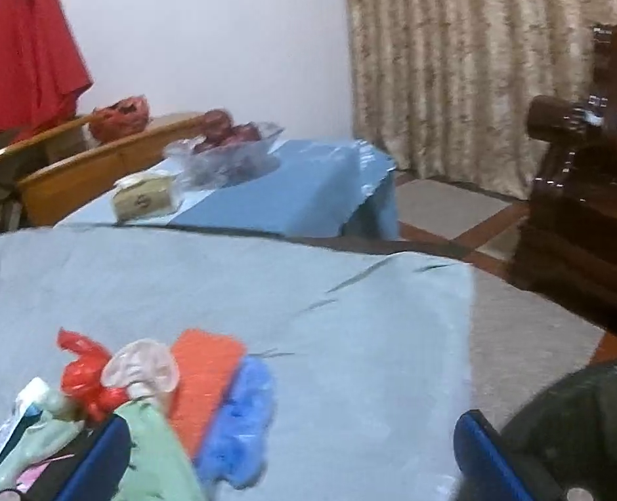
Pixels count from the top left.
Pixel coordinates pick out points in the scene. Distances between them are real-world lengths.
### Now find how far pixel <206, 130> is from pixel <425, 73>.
172 centimetres

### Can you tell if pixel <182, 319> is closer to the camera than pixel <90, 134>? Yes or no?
Yes

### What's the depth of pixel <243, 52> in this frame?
195 centimetres

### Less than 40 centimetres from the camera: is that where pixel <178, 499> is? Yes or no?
Yes

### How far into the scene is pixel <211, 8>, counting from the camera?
174 centimetres

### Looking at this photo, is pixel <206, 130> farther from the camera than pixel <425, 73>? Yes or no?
No

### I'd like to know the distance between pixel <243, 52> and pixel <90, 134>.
93 centimetres

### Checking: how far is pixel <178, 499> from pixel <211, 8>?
212 centimetres

